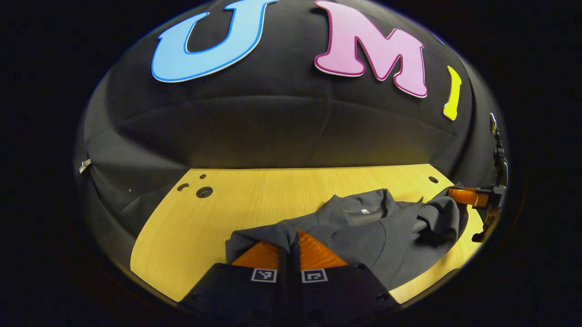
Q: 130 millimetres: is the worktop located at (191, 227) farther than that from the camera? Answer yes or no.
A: yes
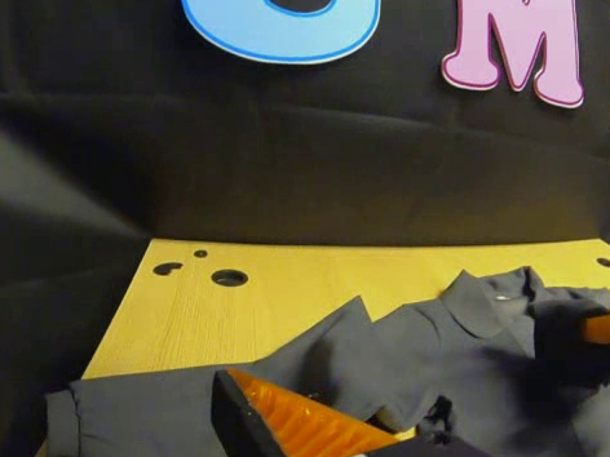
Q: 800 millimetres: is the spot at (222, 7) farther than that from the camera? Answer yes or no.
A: no
